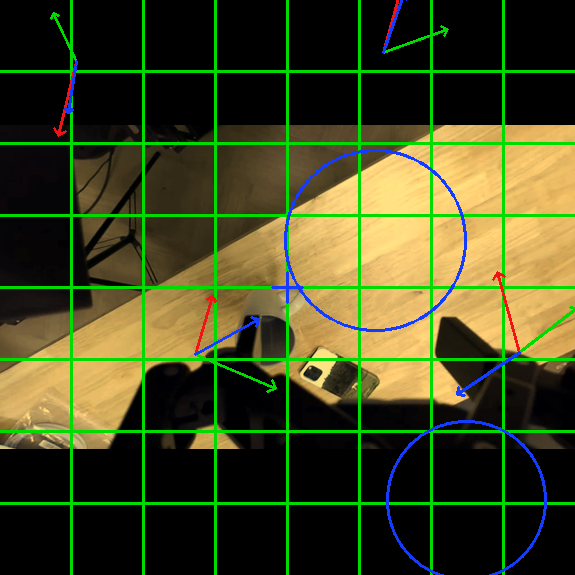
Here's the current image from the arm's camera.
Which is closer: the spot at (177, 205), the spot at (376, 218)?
spot at (376, 218)

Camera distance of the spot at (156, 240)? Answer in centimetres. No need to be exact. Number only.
121

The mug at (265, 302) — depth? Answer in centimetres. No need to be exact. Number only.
48

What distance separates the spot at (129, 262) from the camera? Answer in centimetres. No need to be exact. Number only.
125

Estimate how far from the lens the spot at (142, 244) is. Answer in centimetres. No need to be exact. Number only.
121

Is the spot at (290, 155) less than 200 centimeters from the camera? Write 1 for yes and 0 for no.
1

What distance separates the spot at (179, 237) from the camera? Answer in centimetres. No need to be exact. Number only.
121

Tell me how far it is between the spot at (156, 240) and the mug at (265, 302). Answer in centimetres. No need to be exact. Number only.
88

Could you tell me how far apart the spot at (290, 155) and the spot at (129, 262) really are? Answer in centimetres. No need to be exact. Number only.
72

